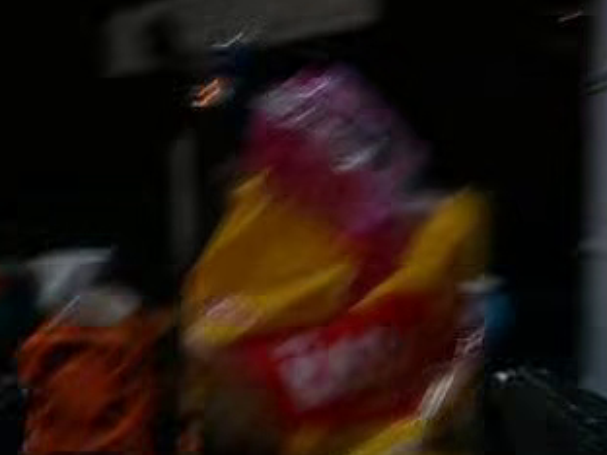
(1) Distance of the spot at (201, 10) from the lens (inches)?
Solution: It's about 37.7 inches away.
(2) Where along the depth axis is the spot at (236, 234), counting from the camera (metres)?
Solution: It's 0.450 metres away.
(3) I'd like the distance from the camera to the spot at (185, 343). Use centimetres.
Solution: It's 44.6 centimetres away.
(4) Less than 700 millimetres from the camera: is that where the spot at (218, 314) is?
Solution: yes
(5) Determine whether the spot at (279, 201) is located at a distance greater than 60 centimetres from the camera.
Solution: no
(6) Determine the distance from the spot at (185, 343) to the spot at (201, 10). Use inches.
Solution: Close to 24.1 inches.
